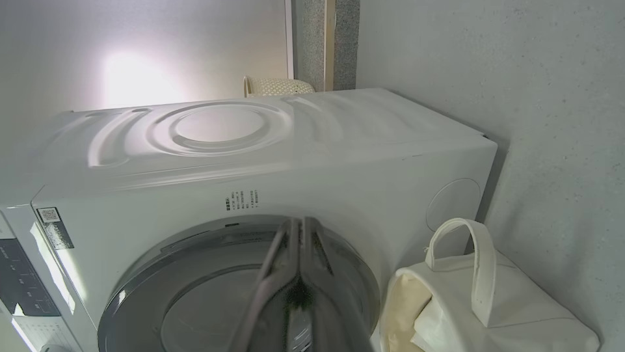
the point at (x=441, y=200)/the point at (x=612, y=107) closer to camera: The point at (x=612, y=107).
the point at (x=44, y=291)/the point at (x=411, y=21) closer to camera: The point at (x=44, y=291).
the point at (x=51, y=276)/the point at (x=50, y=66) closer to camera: The point at (x=51, y=276).
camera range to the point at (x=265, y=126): 573 mm.
